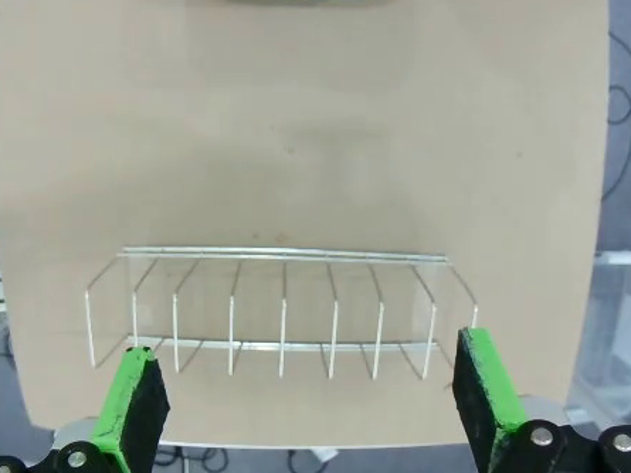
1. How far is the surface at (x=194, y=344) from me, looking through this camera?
roughly 47.0 cm
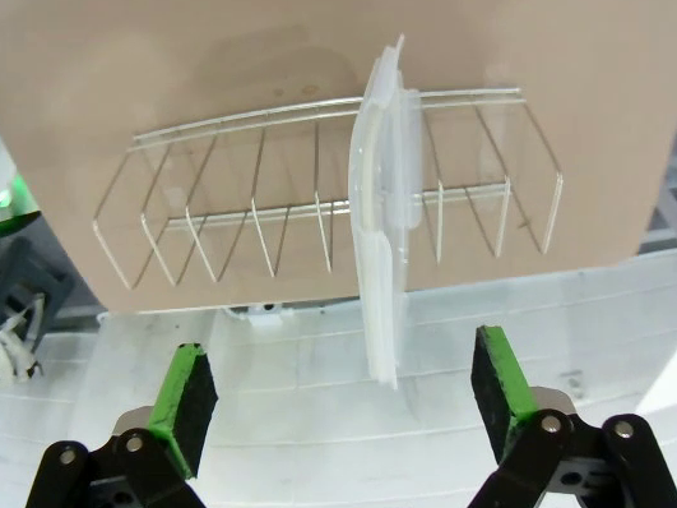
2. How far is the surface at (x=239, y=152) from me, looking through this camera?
roughly 35.1 cm
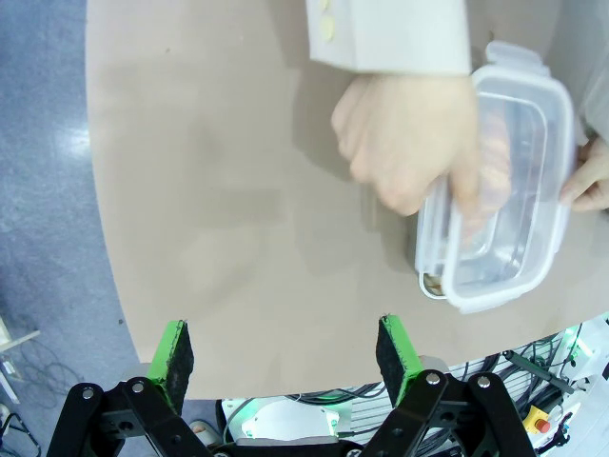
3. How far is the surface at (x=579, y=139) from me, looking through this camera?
roughly 32.4 cm
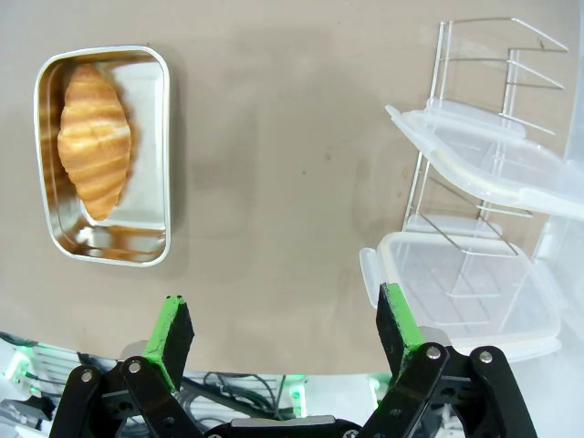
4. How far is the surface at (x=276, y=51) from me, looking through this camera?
roughly 25.6 cm
